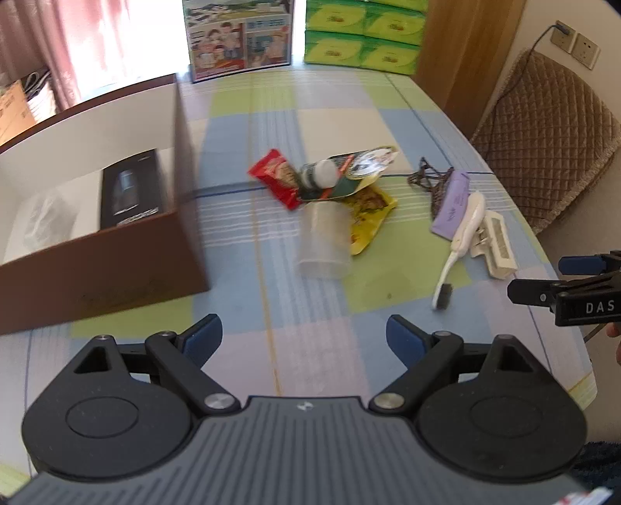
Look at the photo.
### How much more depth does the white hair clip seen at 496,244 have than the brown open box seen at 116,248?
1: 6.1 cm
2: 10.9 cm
2

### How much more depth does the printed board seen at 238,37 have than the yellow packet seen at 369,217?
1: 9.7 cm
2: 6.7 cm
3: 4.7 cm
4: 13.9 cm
4

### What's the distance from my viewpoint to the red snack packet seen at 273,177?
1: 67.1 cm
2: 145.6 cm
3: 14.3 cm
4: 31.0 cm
4

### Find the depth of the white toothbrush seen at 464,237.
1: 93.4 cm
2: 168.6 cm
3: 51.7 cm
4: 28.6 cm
4

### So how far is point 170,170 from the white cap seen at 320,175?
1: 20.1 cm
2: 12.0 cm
1

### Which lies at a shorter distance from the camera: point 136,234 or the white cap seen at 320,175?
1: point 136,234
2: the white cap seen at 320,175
1

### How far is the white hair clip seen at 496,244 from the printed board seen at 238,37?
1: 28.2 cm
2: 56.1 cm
2

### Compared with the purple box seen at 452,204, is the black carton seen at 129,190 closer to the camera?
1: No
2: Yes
2

